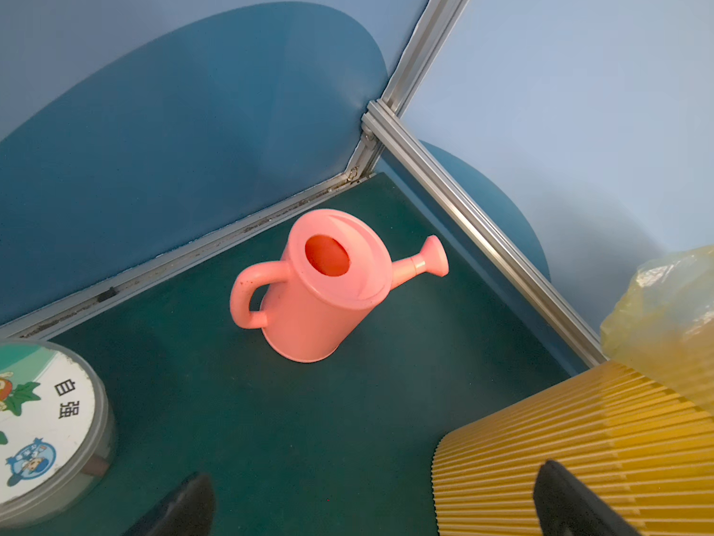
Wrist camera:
Operator: To get the pink watering can seen at 329,290 over to the round lidded jar seen at 3,429, would it have to go right or left in the image?
Robot: left
Operator: Okay, so there's the pink watering can seen at 329,290. Is the round lidded jar seen at 3,429 closer to the camera than that, or farther?
Robot: closer
Operator: Which vertical direction in the frame gets the pink watering can seen at 329,290 over to the round lidded jar seen at 3,429?
Robot: down
